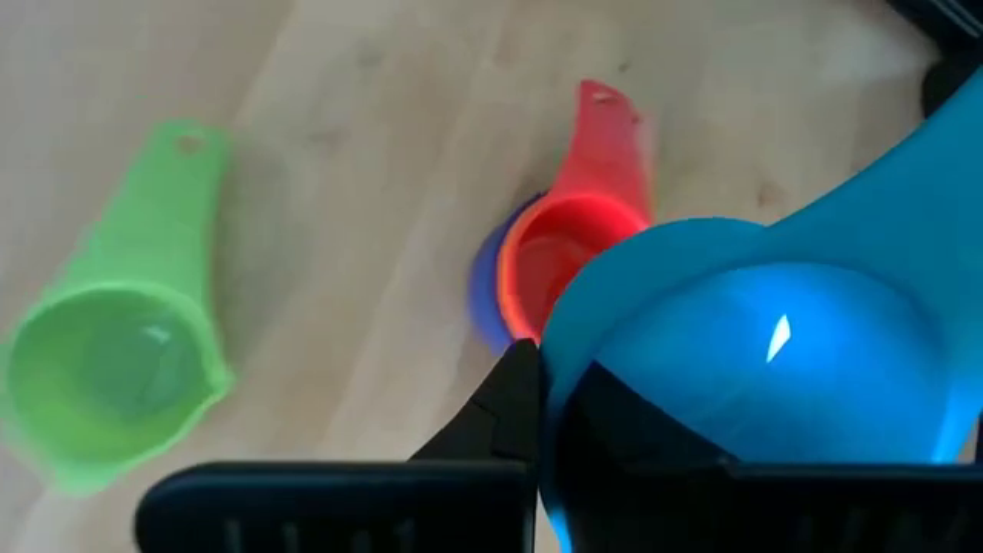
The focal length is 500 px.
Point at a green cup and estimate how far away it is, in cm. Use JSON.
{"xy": [115, 346], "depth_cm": 20.2}
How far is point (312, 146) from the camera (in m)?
0.240
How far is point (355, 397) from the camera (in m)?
0.235
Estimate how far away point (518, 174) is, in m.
0.275
